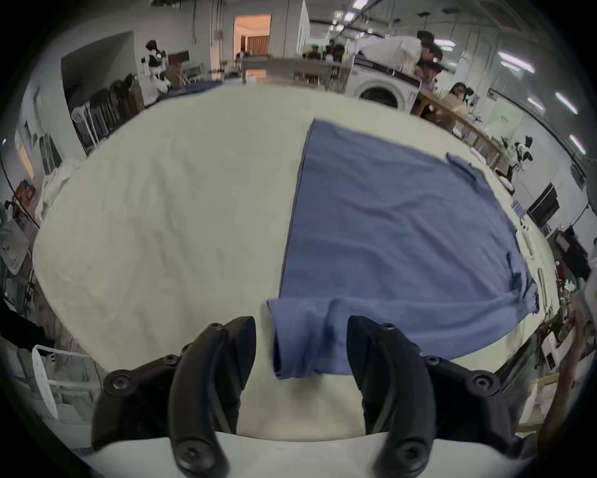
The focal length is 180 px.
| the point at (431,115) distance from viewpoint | 55.5 inches |
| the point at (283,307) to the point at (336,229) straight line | 3.9 inches |
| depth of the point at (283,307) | 5.3 inches |
